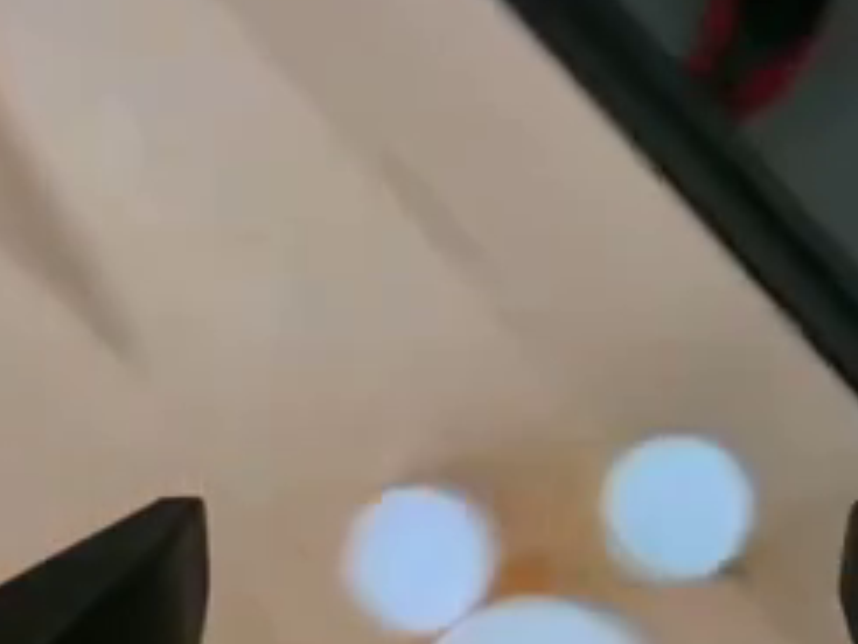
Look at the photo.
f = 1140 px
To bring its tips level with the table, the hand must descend 6 in.
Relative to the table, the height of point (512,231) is 0 in.
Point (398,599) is 2 in above the table.
